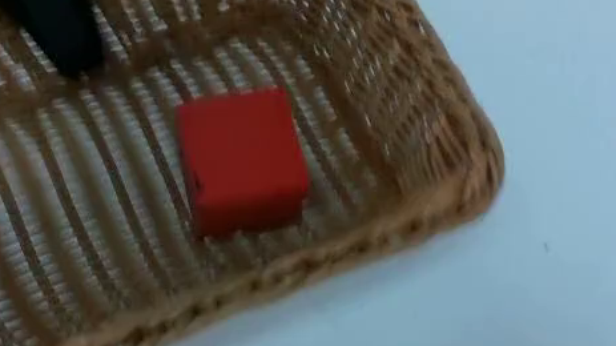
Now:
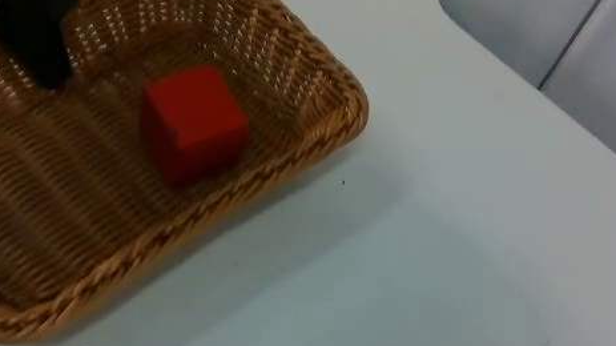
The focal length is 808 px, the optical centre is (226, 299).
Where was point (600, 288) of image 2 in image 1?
out of view
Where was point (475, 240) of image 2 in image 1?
out of view
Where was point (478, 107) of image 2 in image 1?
out of view
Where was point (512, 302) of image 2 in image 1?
out of view
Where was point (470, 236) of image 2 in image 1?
out of view
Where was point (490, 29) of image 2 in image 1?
out of view
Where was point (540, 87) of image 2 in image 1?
out of view
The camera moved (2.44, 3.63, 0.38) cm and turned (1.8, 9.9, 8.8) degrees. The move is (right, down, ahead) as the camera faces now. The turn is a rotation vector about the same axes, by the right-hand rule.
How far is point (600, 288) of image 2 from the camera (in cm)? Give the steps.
Same point in image 1: out of view, so can't triangulate
Estimated depth ≈ 55.1 cm
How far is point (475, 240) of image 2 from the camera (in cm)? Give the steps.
Same point in image 1: out of view, so can't triangulate
Estimated depth ≈ 55.5 cm
